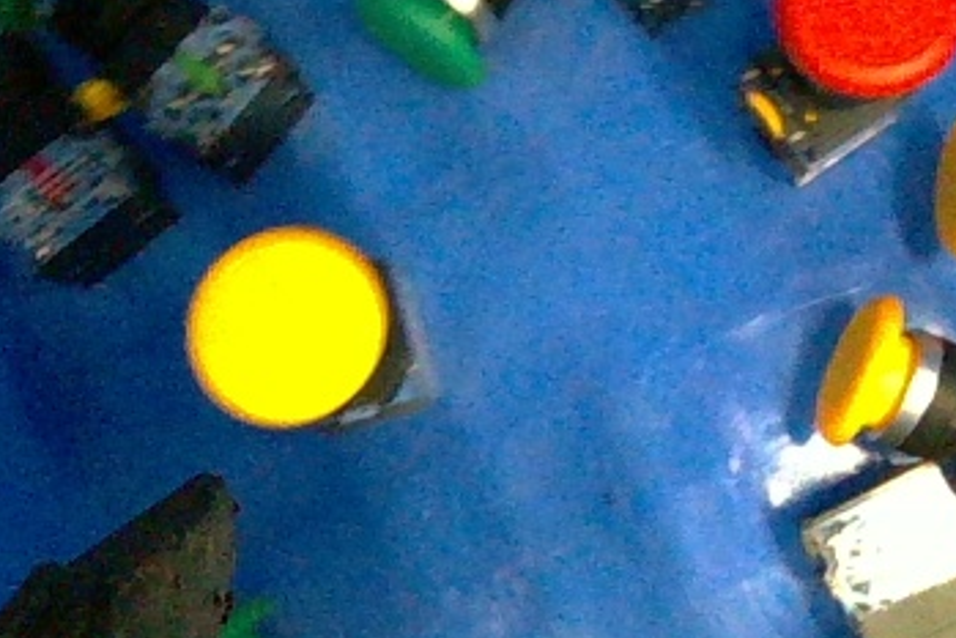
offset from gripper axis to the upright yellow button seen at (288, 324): 64 mm left and 37 mm down.
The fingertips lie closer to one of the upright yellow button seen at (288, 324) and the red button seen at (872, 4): the upright yellow button.
